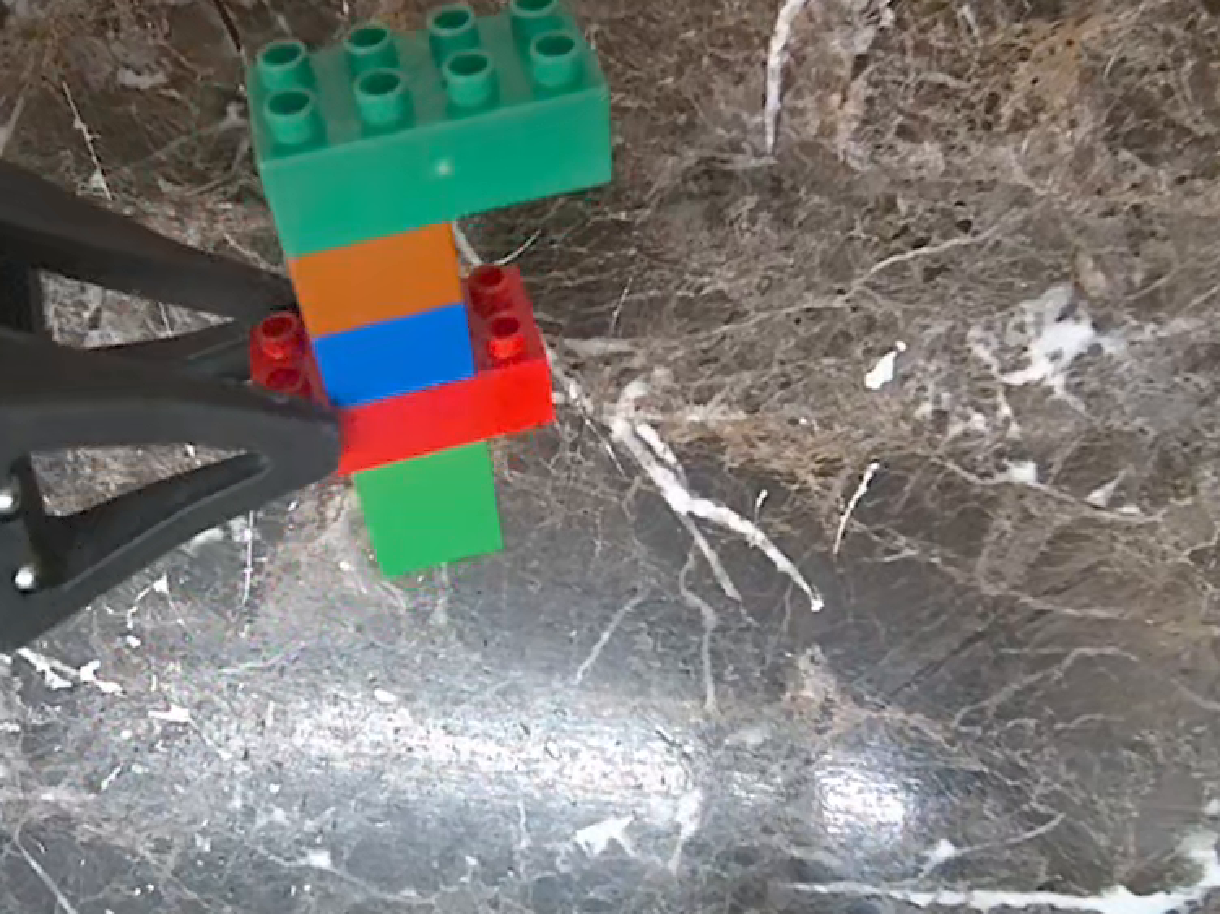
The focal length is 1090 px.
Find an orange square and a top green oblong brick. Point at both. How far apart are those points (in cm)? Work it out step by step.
Orange square: pixel (390, 278), depth ≈ 21.3 cm
Top green oblong brick: pixel (358, 176), depth ≈ 19.7 cm
Gap in the image plane ≈ 1.5 cm
Depth gap = 21.3 - 19.7 = 1.6 cm
Distance = √(gap in the image plane² + depth gap²) = √(1.5² + 1.6²) = 2.2 cm
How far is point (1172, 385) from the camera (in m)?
0.31
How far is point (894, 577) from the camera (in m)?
0.33
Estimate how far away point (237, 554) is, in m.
0.35
